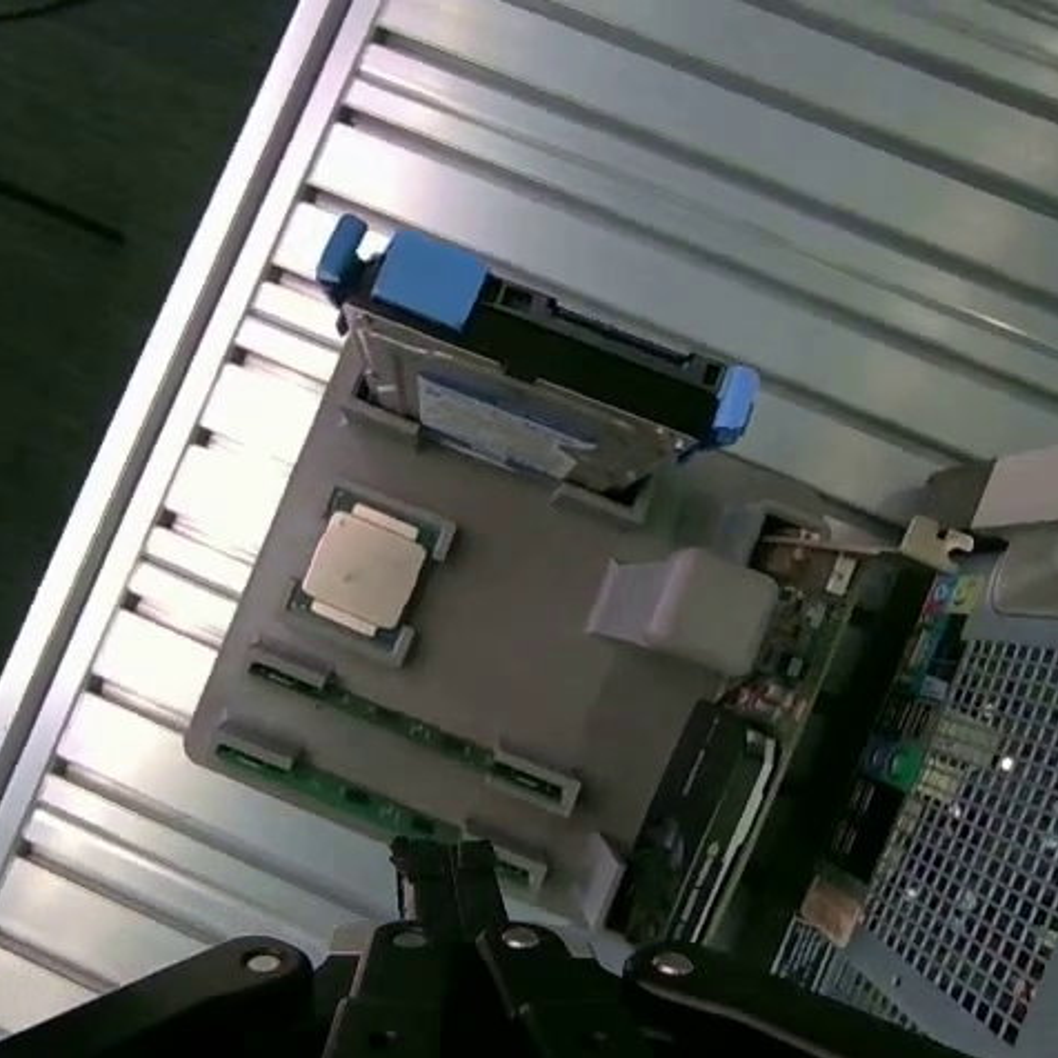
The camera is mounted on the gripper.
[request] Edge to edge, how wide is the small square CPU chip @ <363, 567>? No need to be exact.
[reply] 44 millimeters
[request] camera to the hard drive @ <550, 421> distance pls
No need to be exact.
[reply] 261 millimeters
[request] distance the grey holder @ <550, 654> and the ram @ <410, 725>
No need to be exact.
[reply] 66 millimeters
